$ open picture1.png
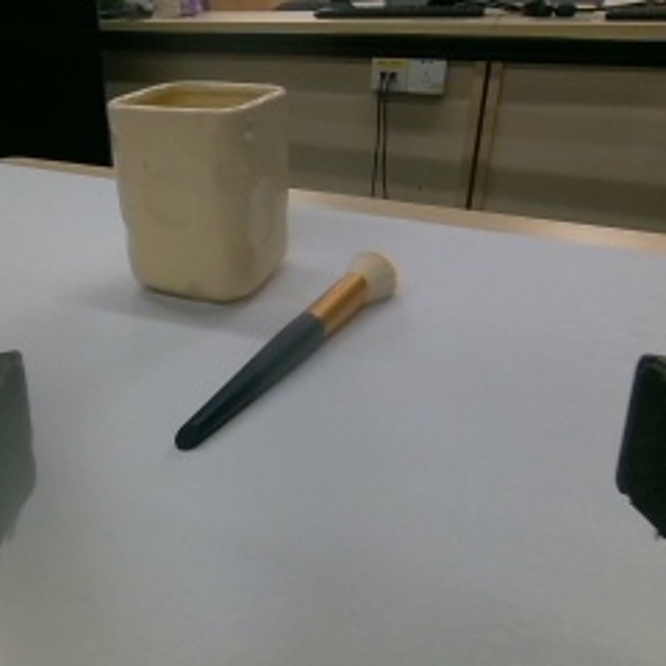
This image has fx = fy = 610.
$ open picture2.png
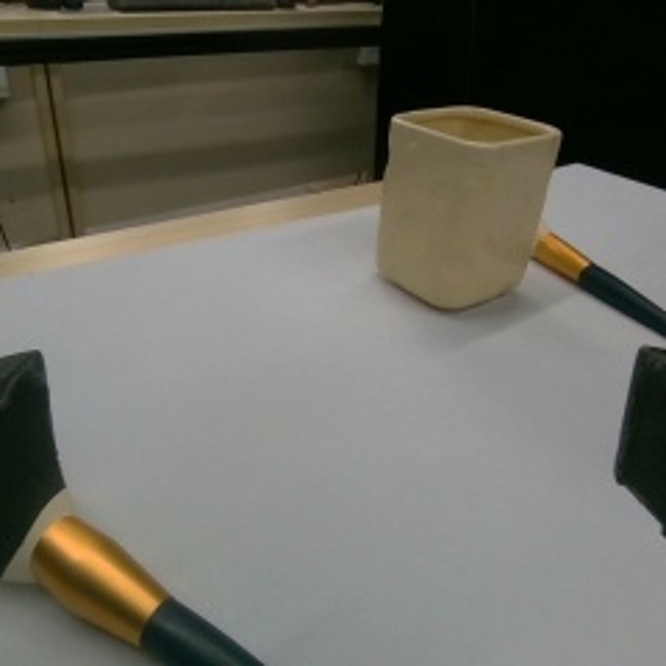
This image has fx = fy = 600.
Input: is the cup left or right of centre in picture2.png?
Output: Right.
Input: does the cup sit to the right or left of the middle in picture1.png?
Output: Left.
